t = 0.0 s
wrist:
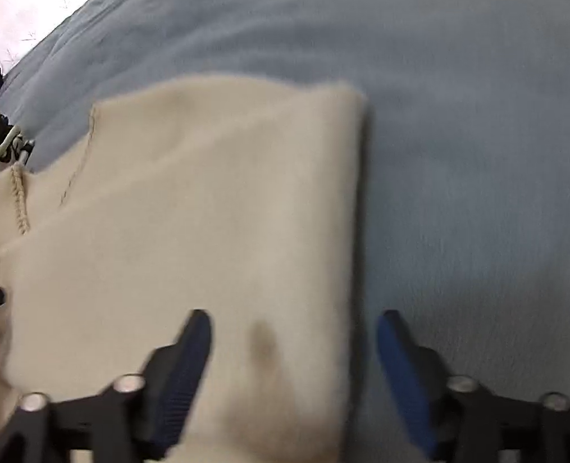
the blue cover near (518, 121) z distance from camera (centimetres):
15
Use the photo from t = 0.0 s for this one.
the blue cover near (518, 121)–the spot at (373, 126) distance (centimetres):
9
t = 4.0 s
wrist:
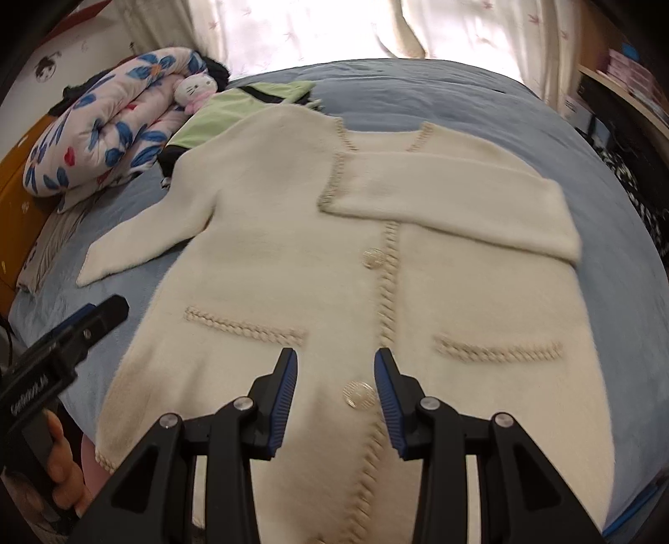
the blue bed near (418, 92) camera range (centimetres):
52
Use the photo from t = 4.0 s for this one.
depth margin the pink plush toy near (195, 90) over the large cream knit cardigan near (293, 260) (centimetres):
33
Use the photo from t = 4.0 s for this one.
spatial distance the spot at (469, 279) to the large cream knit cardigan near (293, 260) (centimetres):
19
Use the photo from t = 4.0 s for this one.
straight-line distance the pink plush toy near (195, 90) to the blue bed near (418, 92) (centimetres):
75
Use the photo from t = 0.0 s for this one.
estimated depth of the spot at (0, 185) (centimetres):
33
